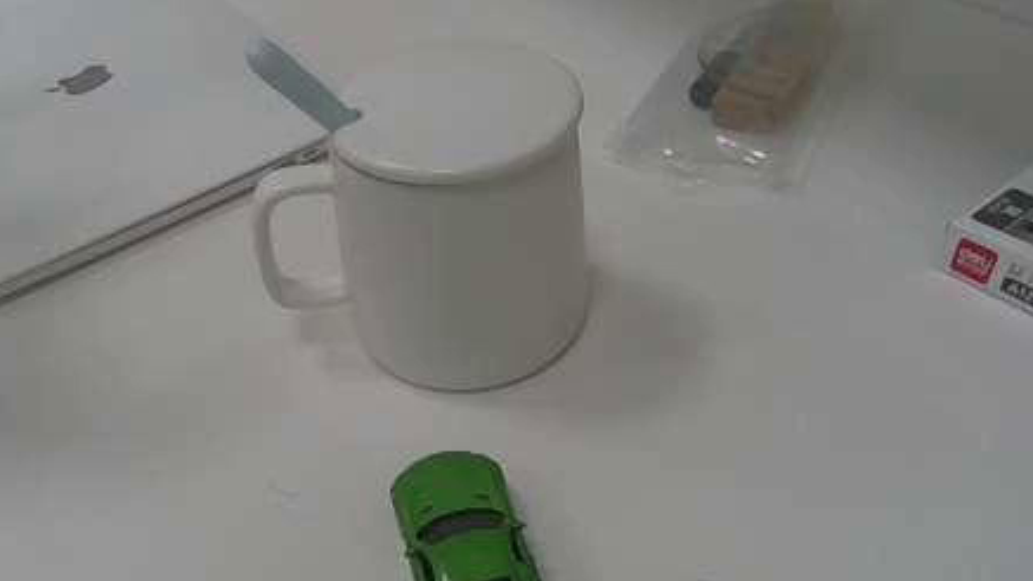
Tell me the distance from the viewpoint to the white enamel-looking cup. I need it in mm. 289
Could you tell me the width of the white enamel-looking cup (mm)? 114
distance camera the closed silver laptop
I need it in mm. 507
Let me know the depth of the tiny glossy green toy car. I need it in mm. 267
